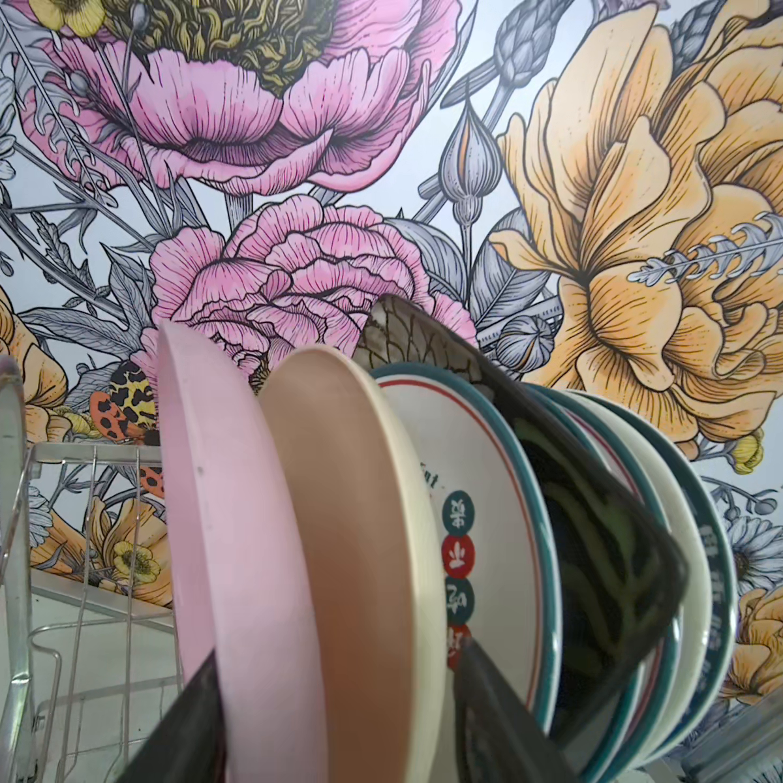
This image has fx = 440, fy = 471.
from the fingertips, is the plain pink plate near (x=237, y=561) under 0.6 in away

no

